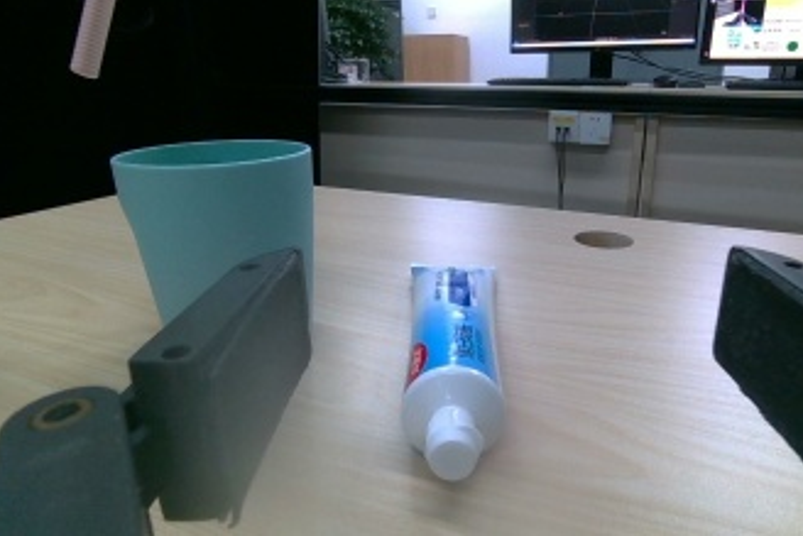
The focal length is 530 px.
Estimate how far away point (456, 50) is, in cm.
214.0
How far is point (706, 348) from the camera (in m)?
0.27
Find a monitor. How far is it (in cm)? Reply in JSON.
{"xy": [603, 1], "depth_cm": 165.6}
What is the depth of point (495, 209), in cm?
54.8
